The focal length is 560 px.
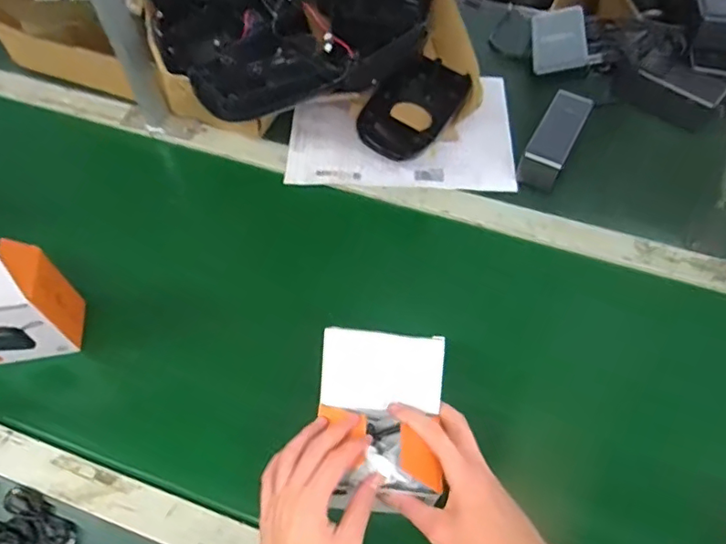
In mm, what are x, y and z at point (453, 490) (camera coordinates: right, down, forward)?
(66, 159, 407)

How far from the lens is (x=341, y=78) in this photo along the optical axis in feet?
2.041

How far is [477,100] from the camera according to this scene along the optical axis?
676 millimetres

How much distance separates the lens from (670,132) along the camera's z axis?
72.9cm

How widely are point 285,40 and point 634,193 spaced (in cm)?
47.4

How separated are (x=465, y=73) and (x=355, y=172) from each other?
190 mm

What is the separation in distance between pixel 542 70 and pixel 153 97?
0.534 m

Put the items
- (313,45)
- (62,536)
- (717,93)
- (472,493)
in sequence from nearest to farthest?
(472,493) < (62,536) < (313,45) < (717,93)

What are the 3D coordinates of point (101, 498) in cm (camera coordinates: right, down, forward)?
(-24.1, 21.0, 51.6)

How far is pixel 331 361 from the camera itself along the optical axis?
0.456 metres

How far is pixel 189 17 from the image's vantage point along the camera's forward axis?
2.255 ft

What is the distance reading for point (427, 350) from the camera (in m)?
0.451

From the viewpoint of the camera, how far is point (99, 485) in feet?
1.715

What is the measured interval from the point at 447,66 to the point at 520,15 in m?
0.245

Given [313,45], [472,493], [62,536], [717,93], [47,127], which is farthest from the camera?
[47,127]

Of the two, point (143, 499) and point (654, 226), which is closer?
point (143, 499)

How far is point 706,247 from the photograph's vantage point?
0.661m

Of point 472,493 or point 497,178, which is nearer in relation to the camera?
point 472,493

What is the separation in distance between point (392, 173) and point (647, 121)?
1.124 feet

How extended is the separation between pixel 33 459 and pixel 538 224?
0.606m

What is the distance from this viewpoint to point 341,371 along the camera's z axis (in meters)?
0.456

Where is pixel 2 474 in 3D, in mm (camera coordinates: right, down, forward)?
(-343, 193, 532)
